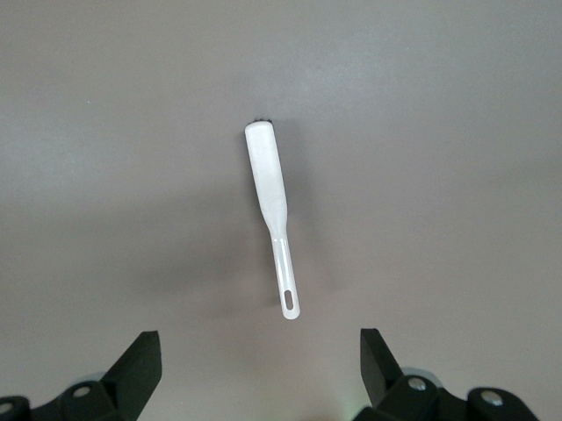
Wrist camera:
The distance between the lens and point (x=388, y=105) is 48.0cm.
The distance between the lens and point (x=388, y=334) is 57.6cm.
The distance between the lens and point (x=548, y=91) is 47.5cm.
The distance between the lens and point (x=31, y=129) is 49.0cm.
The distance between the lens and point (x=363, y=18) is 45.1cm.
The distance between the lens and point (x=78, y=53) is 46.3cm.
